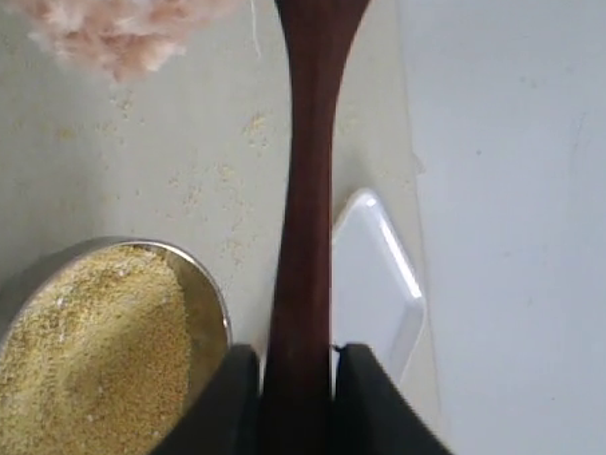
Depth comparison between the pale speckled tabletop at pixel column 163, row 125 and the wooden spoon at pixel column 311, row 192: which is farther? The pale speckled tabletop.
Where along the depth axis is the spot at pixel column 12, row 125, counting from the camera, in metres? 0.310 meters.
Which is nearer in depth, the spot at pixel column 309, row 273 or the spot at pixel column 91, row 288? The spot at pixel column 309, row 273.
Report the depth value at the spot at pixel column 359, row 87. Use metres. 0.554 meters.
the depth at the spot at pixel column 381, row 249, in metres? 0.605 meters.
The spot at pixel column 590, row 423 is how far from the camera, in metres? 0.628 meters.
